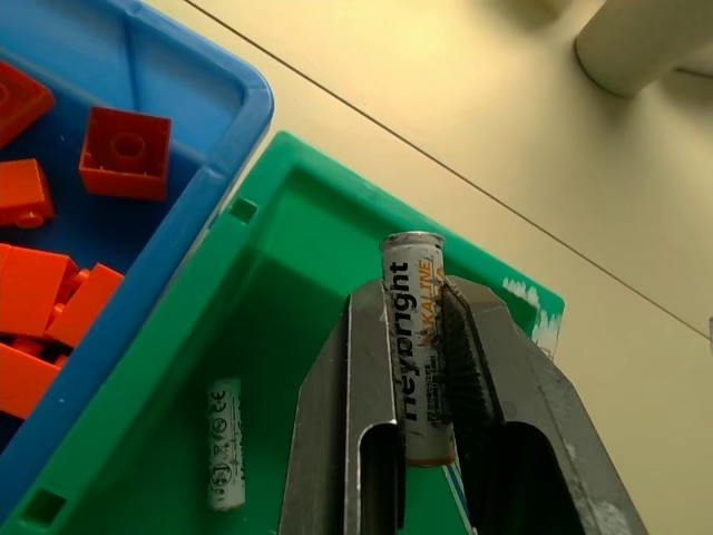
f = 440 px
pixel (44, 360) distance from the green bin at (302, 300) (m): 0.101
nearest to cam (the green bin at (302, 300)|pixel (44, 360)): pixel (44, 360)
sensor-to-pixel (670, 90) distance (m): 0.390
